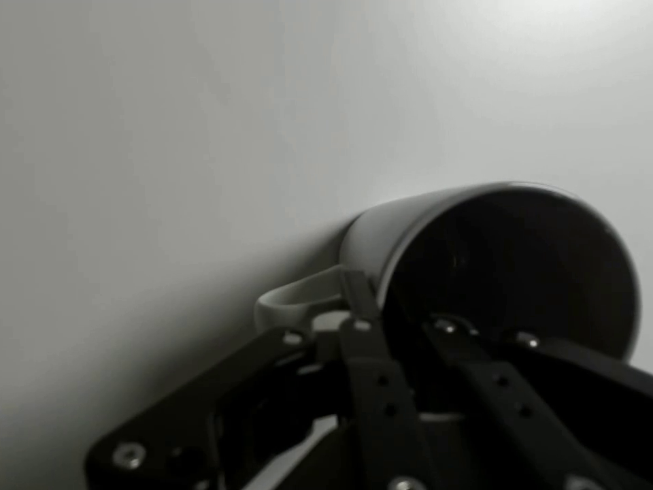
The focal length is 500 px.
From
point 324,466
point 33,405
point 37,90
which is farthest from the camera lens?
point 33,405

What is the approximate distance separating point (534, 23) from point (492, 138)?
0.060 meters

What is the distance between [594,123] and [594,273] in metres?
0.127

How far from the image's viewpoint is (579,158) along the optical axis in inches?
11.06

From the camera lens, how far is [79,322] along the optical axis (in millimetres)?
252

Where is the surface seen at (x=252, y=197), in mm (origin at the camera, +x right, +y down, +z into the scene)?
(-38, -24, 255)

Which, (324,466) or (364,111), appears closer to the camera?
(324,466)

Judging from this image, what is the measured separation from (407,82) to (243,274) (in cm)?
13.0

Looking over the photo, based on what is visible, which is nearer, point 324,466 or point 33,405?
point 324,466

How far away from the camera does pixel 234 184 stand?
252 millimetres

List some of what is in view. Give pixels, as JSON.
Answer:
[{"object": "mug", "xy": [383, 235]}]

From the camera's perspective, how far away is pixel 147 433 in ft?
0.287

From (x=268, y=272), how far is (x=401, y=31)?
5.49 inches

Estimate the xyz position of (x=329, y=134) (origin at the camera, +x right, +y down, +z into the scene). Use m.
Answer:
(0.001, -0.057, 0.256)

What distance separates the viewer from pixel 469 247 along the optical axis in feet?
0.822

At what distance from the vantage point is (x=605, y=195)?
287 millimetres

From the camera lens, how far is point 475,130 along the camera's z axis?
0.882ft

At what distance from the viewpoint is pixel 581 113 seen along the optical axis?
0.907 ft
